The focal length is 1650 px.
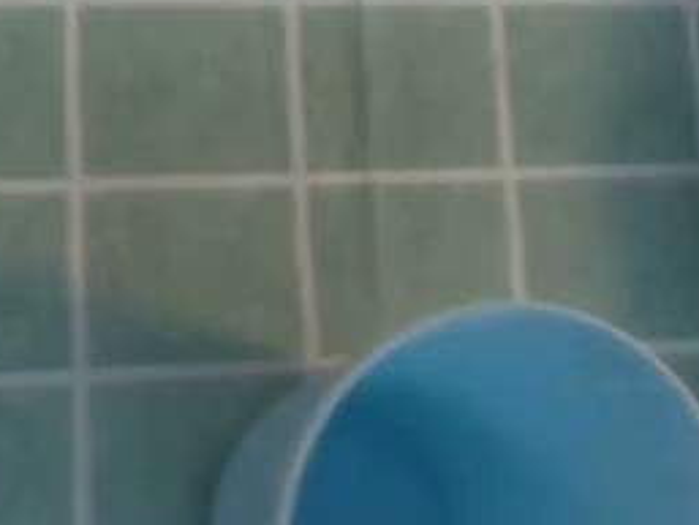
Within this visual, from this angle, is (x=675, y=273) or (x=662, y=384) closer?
(x=662, y=384)

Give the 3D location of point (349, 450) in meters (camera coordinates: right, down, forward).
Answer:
(0.000, 0.037, 0.329)

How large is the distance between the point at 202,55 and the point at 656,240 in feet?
0.342

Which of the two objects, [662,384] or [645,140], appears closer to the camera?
[662,384]

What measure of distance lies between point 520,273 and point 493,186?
0.019 m

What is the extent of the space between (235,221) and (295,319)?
23mm

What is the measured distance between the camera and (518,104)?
1.151 ft

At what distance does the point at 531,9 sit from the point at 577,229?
4.8cm

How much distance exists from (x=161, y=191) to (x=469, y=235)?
65 mm

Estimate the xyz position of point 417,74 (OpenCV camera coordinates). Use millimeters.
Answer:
(14, -39, 344)

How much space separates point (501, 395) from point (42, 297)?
0.088m

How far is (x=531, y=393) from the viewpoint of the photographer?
0.306m

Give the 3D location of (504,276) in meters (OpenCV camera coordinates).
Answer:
(0.032, 0.003, 0.344)

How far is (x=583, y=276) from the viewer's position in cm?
35.0

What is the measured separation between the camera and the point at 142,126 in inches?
12.75

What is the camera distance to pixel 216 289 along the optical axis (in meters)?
0.324

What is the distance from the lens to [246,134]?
0.331m

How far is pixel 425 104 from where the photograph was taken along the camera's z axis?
34.4 cm

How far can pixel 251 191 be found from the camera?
0.329 metres

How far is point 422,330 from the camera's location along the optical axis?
0.276 meters
